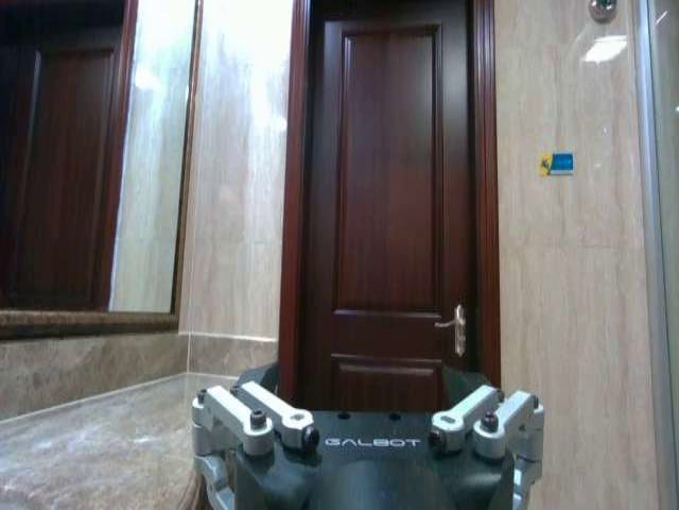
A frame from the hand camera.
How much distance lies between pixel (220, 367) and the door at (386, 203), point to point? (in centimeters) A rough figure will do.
Roughly 81 cm.
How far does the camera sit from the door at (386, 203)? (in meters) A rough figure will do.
Roughly 1.41 m.
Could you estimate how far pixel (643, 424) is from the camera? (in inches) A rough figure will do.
Roughly 45 in.
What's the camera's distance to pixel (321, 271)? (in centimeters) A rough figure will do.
Roughly 140 cm.
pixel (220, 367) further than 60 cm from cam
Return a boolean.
True
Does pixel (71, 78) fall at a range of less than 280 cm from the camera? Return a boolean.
True
